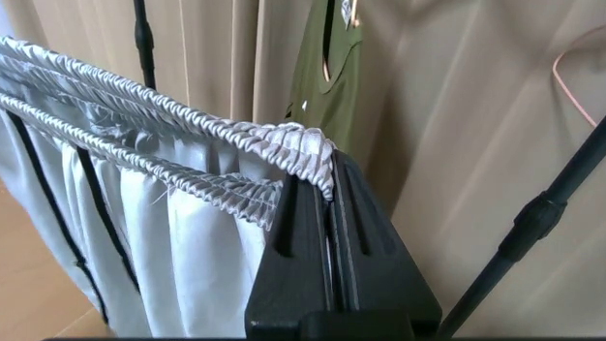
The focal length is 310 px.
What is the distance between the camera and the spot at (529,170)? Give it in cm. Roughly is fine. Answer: 48 cm.
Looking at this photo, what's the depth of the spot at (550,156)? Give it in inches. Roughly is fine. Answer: 18 in.
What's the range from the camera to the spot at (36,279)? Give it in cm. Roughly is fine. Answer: 99 cm.
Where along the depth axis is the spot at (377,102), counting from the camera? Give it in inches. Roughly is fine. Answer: 22 in.
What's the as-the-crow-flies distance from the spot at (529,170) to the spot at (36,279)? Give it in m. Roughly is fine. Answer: 1.37 m.
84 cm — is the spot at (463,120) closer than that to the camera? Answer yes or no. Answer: Yes.
